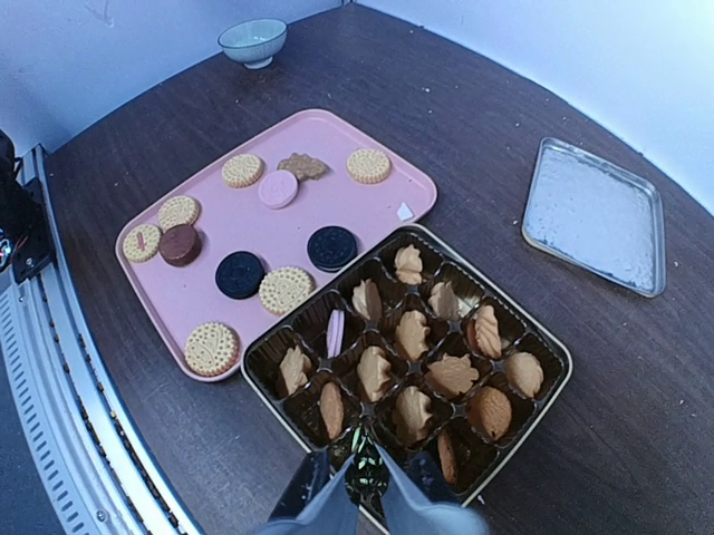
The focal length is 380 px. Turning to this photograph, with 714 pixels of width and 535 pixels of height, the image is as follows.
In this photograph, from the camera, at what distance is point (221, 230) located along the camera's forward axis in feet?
1.219

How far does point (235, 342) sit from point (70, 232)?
0.294 meters

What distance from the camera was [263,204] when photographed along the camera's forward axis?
1.263ft

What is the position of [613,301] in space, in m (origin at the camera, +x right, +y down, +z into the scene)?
(0.257, 0.038, 0.329)

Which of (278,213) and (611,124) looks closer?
(278,213)

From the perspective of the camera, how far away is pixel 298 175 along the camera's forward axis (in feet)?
1.303

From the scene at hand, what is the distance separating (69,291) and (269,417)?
27.8 centimetres

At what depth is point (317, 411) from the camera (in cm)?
25.1

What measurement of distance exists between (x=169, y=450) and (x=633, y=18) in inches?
28.99

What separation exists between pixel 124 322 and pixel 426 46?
620 mm

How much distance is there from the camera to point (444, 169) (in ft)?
1.367

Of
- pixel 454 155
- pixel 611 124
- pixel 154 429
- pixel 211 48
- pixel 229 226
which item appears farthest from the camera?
pixel 211 48

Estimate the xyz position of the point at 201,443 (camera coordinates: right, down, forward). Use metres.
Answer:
(-0.131, 0.146, 0.267)

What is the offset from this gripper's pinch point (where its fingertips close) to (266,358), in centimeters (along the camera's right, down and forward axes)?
(-7.2, 1.4, 17.2)

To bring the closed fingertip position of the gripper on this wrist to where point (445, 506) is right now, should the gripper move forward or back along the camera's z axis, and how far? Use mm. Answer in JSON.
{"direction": "back", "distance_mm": 28}

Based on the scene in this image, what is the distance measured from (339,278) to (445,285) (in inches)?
3.33

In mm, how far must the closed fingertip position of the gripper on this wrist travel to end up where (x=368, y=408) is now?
158

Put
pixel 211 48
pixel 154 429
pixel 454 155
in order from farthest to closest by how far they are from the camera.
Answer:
pixel 211 48 → pixel 454 155 → pixel 154 429

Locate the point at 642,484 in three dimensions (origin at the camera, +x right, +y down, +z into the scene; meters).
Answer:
(0.250, 0.196, 0.233)

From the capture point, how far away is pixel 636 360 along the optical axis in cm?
29.5

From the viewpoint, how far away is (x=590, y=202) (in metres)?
0.390

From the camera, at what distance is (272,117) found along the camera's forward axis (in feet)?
1.553

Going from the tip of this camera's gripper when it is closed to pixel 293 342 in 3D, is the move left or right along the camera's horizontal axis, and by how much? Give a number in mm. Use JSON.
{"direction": "left", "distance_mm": 53}

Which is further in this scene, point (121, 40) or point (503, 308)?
point (121, 40)

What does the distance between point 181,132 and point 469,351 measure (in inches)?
18.15

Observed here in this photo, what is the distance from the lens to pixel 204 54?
2.042 feet
